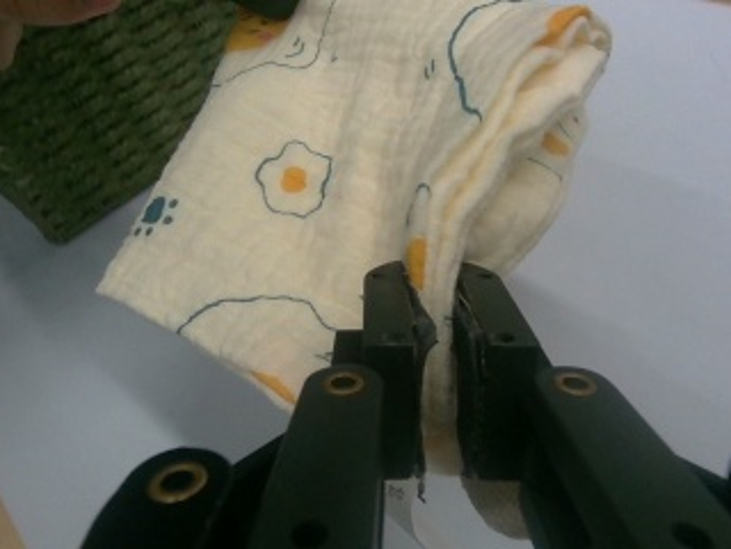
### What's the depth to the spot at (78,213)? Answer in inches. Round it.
about 12 in

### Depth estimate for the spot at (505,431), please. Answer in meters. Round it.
about 0.07 m

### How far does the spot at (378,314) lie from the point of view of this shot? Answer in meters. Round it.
about 0.08 m

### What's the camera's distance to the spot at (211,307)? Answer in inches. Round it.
about 5 in

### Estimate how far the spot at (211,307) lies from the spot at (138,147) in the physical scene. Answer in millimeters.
about 207 mm

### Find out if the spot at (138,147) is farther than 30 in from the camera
nope

